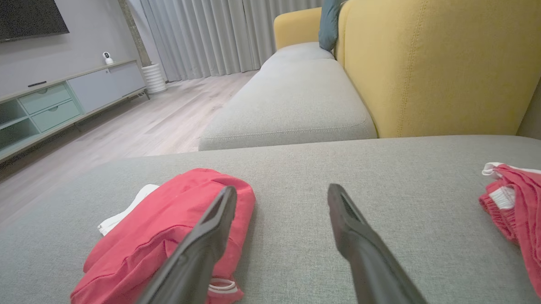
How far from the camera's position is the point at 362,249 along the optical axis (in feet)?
0.23

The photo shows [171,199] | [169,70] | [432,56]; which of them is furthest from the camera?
[169,70]

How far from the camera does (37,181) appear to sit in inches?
58.54

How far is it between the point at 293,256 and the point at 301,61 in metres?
1.52

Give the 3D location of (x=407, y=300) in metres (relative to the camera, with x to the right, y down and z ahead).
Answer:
(0.036, 0.038, 0.053)

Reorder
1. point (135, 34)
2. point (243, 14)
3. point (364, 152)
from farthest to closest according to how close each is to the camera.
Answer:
point (243, 14) > point (135, 34) > point (364, 152)

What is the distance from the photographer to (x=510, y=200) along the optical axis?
0.20m

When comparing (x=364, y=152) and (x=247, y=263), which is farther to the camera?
(x=364, y=152)

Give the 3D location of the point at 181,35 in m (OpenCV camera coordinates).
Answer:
(-1.409, -1.837, 3.782)

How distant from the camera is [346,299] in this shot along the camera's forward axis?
0.648ft

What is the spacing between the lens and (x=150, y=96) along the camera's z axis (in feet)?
11.01

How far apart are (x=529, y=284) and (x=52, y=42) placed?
3463 mm

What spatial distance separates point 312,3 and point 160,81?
2.44 m

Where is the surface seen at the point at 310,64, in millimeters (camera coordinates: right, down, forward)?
(241, -513, 1383)

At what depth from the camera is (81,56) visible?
8.637ft

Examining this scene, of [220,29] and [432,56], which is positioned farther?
[220,29]

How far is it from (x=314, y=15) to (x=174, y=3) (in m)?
2.29

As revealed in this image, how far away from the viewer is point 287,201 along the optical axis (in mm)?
322

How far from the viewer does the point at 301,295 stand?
0.21 meters

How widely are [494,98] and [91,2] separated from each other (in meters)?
3.86

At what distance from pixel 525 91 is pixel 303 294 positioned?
65.2cm

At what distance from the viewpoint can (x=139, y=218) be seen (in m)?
0.26

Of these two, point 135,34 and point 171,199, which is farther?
point 135,34
